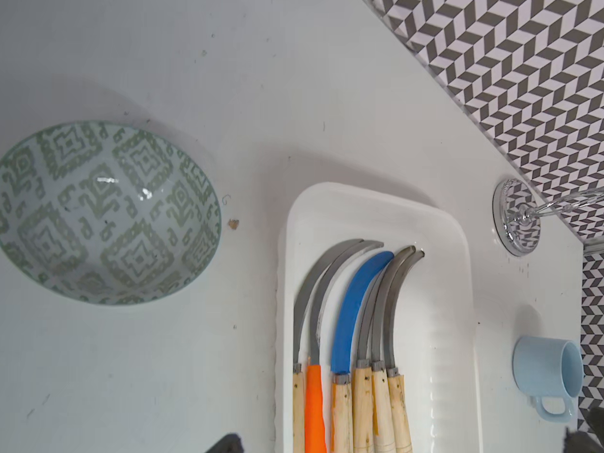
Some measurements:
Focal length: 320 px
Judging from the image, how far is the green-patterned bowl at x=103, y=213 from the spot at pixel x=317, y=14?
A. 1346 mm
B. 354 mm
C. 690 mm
B
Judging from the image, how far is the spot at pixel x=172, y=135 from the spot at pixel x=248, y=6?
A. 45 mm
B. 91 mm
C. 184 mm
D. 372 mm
C
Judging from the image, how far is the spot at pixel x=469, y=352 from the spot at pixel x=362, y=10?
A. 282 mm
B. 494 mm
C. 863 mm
B
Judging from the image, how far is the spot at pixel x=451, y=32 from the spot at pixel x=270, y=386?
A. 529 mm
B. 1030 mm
A
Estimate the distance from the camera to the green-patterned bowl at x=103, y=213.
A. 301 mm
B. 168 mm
A
